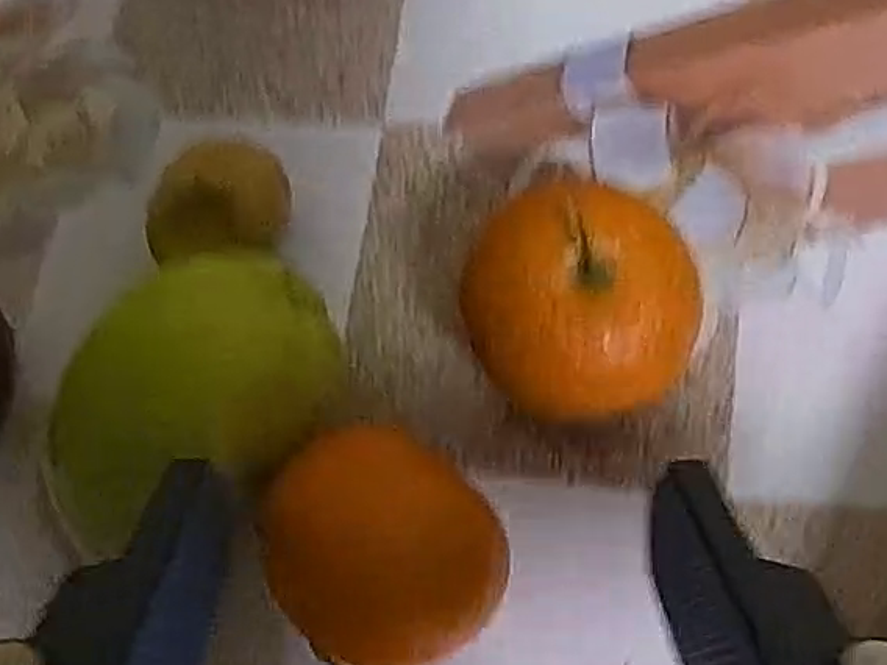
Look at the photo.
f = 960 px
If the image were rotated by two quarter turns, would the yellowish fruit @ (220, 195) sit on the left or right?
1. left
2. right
2
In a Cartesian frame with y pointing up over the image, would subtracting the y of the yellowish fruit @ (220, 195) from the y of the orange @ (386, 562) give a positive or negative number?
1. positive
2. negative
2
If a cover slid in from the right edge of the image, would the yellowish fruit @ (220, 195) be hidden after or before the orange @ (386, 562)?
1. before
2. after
2
